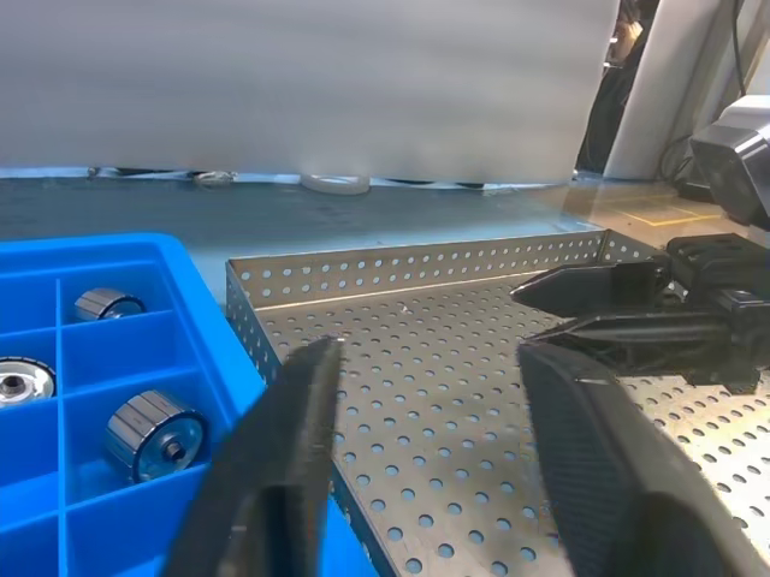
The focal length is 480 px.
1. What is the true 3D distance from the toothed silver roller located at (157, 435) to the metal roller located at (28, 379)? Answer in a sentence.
It comes to 0.072 m.
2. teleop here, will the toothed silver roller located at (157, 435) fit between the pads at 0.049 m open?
yes
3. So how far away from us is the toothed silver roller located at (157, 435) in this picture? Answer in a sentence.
It's 0.182 m away.
